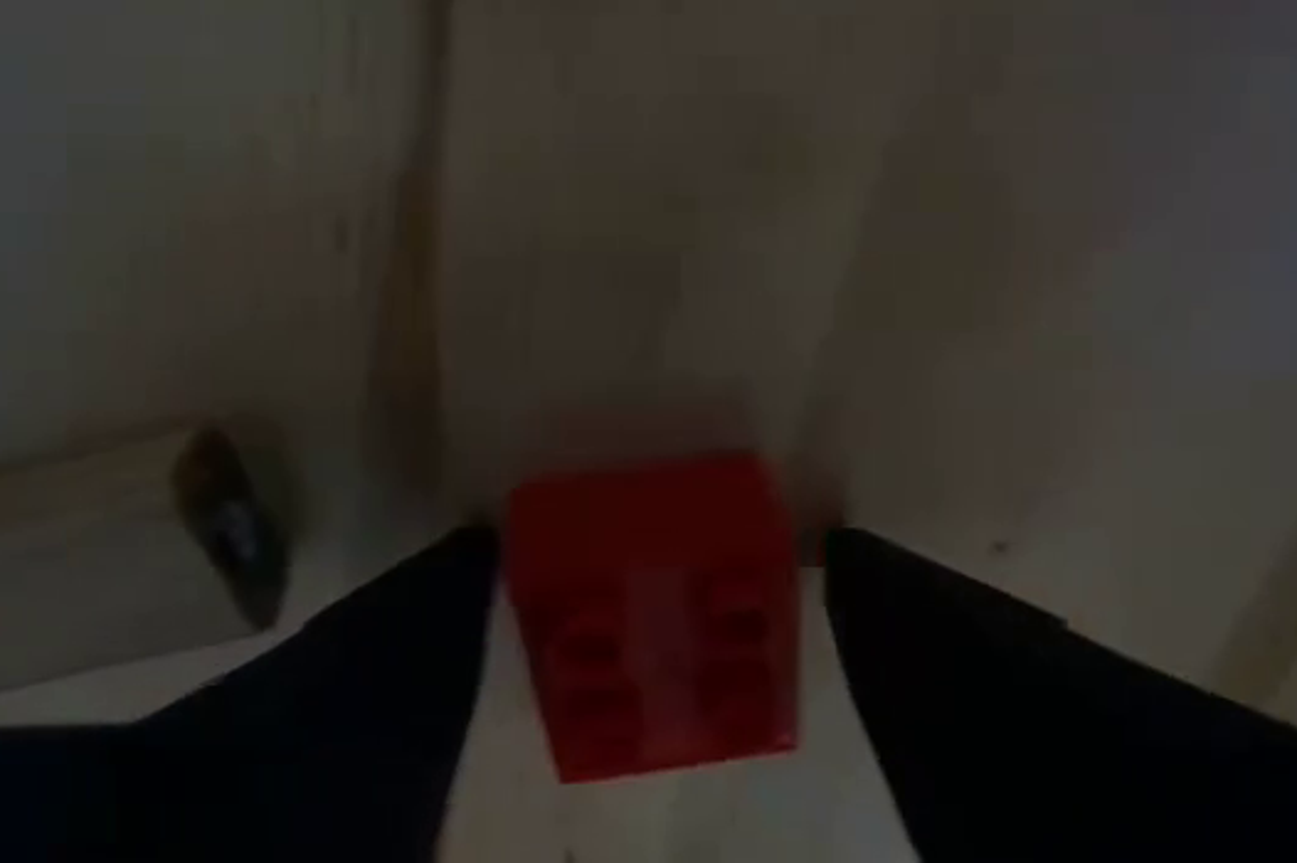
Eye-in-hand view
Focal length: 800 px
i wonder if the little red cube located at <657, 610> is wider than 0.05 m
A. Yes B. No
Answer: B.
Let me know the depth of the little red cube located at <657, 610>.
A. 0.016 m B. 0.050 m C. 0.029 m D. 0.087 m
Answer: D.
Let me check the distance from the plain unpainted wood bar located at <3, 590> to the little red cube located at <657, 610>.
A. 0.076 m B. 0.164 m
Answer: A.
